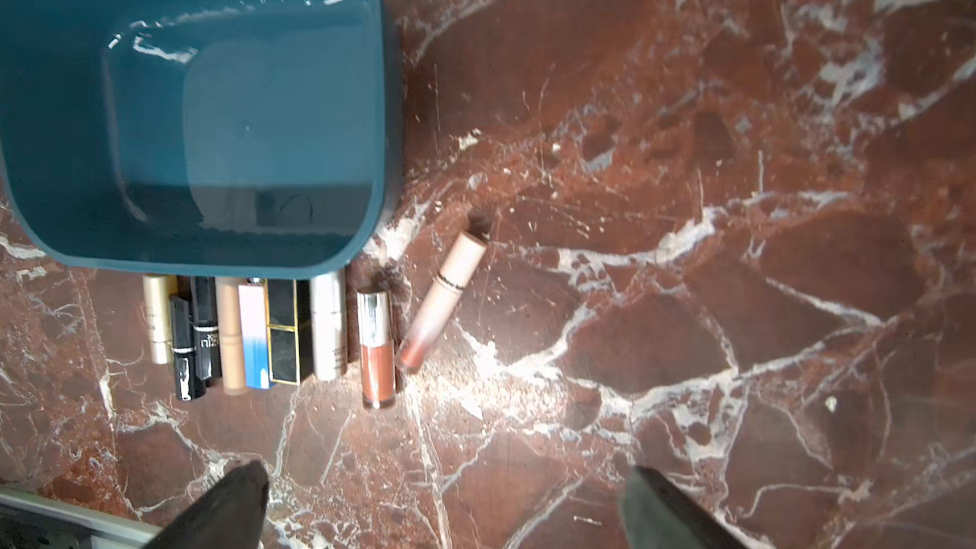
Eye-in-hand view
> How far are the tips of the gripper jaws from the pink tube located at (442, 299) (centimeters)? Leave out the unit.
14.2
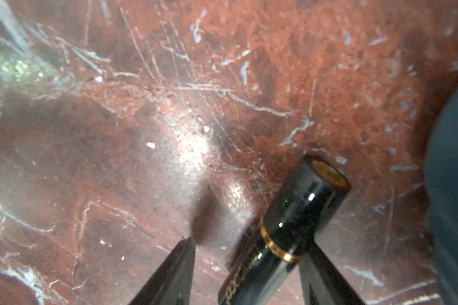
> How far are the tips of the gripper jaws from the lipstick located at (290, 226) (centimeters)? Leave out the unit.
3.5
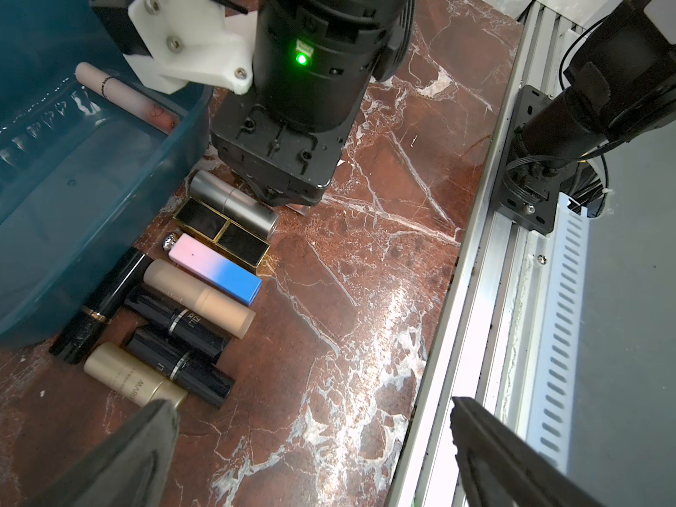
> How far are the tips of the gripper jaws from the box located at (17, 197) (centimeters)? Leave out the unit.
27.2
